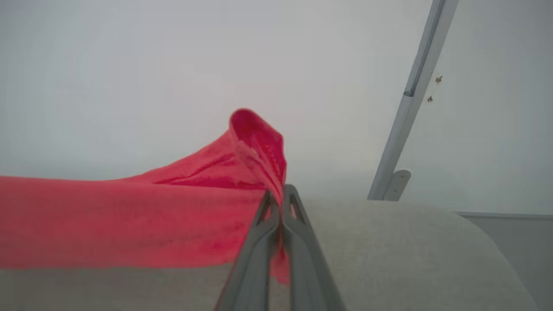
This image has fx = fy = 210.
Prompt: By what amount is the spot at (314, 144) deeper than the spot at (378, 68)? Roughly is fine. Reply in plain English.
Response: The difference in camera distance, the spot at (314, 144) minus the spot at (378, 68), is 110 millimetres.

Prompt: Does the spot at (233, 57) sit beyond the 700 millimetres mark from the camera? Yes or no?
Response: no

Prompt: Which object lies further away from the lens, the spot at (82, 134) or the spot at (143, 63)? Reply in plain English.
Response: Between the spot at (82, 134) and the spot at (143, 63), the more distant from the lens is the spot at (82, 134).

